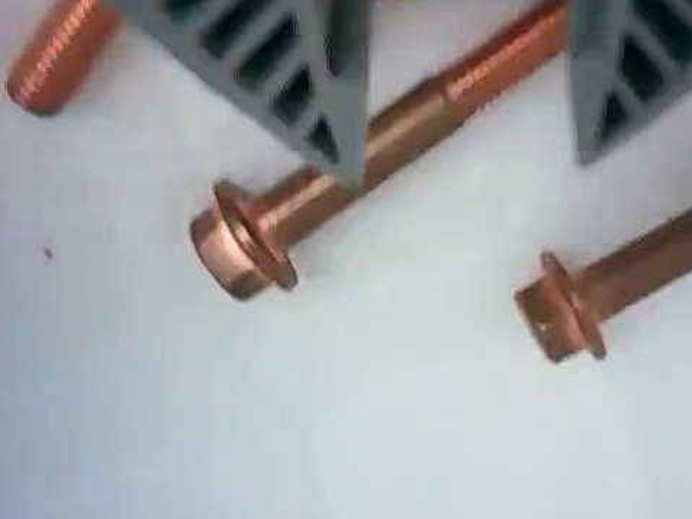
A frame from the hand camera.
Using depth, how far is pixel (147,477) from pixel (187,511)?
0.7 in
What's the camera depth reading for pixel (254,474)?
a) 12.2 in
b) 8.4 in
b) 8.4 in
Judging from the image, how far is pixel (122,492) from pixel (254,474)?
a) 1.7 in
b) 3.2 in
a) 1.7 in
